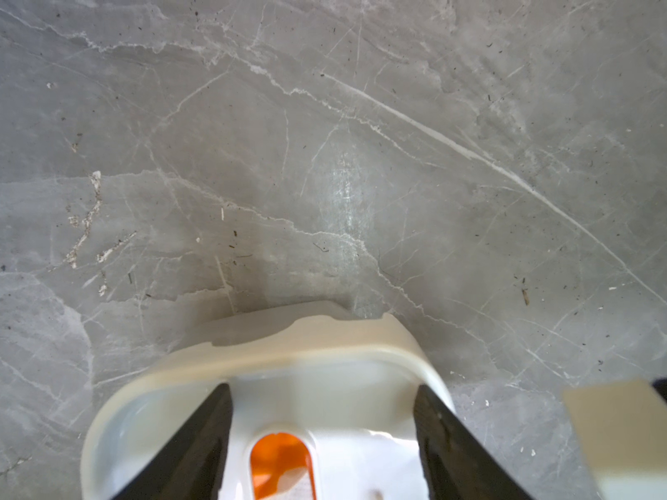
**How far from the camera would you say the spot at pixel (x=394, y=147) is?**
0.20m

**Say the depth of the spot at pixel (x=277, y=161).**
0.19m

**camera to the spot at pixel (x=11, y=235) distance pls**
0.17m

